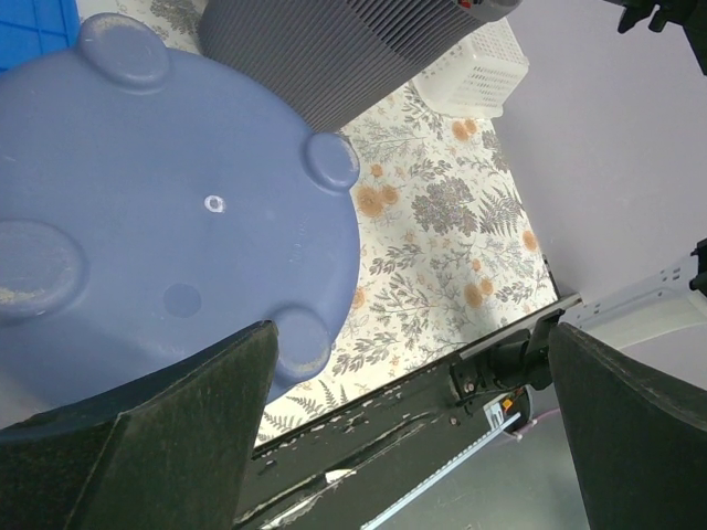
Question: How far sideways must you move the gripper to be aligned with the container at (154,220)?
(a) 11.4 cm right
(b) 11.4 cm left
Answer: (b) 11.4 cm left

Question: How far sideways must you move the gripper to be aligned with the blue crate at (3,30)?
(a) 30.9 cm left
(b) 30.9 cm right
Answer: (a) 30.9 cm left

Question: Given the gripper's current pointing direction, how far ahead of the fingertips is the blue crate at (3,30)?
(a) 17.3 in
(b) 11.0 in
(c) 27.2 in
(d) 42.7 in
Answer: (b) 11.0 in

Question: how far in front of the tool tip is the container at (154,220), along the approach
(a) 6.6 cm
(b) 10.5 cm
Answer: (a) 6.6 cm

